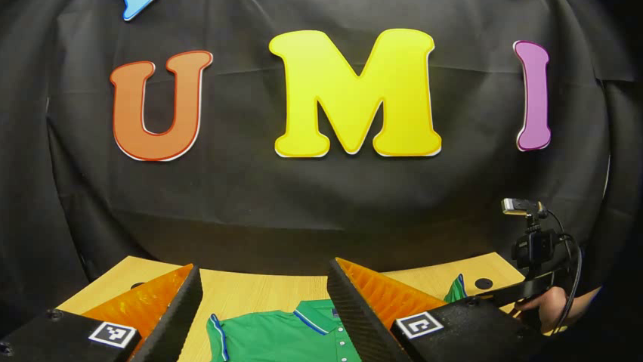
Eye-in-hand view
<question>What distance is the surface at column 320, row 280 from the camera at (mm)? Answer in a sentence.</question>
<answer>The range from the camera to the surface at column 320, row 280 is 499 mm.</answer>
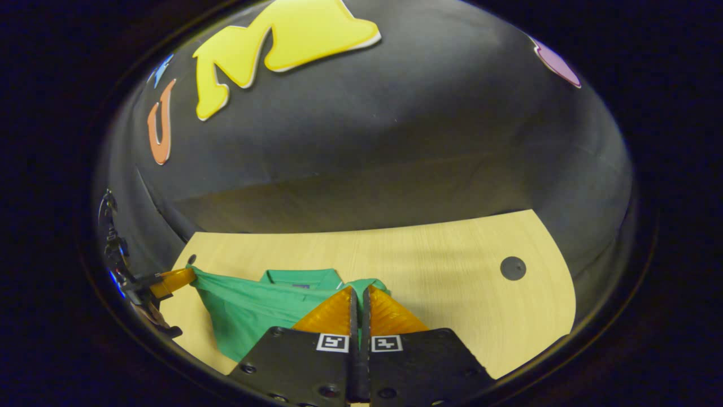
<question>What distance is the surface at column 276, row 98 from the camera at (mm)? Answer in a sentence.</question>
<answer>The range from the camera to the surface at column 276, row 98 is 169 mm.</answer>
